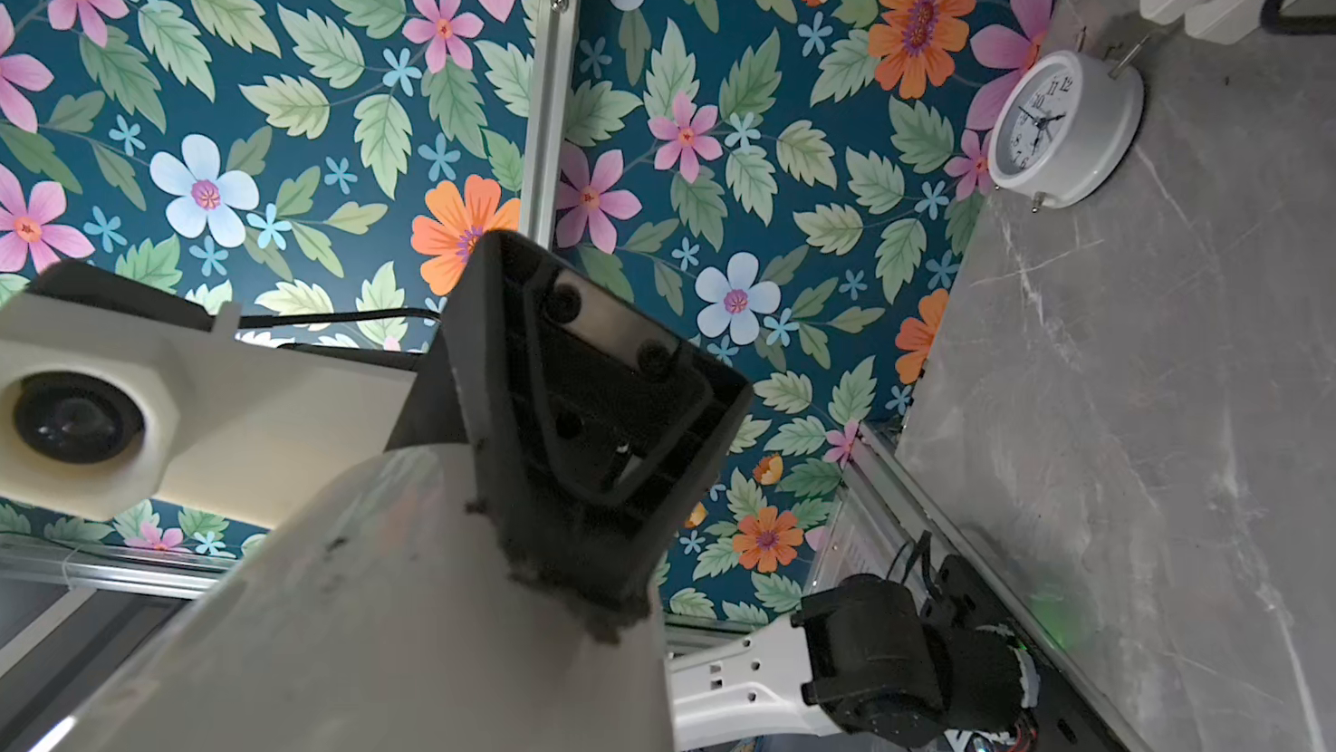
Width-wise, the small white alarm clock comes in at 8.8 cm.
Relative to the camera, the small white alarm clock sits at a depth of 38.4 cm.
